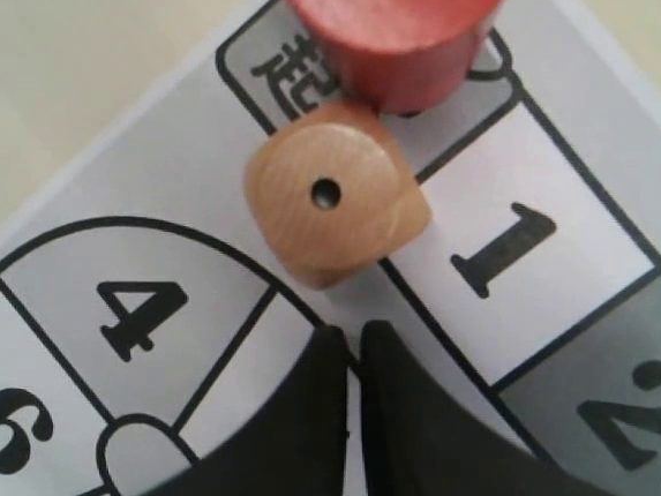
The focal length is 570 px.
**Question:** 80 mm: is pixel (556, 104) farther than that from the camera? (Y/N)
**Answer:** Y.

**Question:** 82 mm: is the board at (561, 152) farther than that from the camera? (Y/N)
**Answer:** Y.

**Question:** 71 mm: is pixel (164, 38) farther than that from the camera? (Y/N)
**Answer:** Y.

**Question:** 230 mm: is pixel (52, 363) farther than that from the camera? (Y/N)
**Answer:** N.

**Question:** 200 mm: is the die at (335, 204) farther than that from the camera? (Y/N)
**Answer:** N.

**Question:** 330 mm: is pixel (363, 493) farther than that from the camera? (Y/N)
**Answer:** N.

